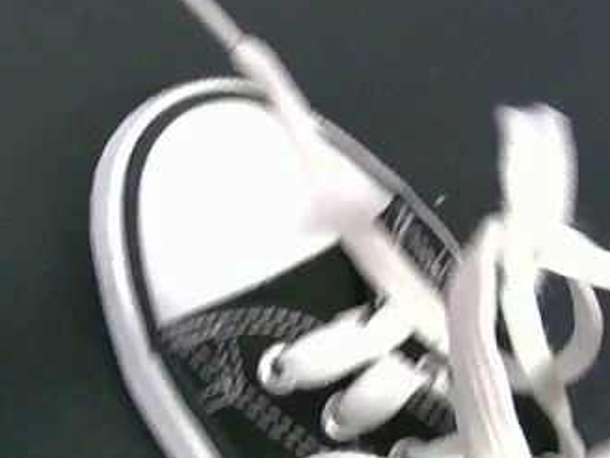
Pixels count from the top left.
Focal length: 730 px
If you stretched a string from point <428, 341> straight to point <475, 125>, how long would it be in inches? No need to be exact.
4 inches
If you stretched a string from point <60, 123> straight to point <549, 56>, how long would it be in inches? No need to be exact.
7 inches
If you stretched a string from point <573, 121> straight to point <458, 47>, how long would it be in inches? No need to be exact.
2 inches
How far from the camera would you say point <549, 56> is in inches? No need to be exact.
11 inches
Along the viewing direction, how far away is point <428, 341> in inches? No need to be exact.
7 inches
What's the camera depth reading for point <573, 121> in inches? No need to be exact.
10 inches
How far from the camera would you say point <475, 125> is in inches? No need to be exact.
10 inches
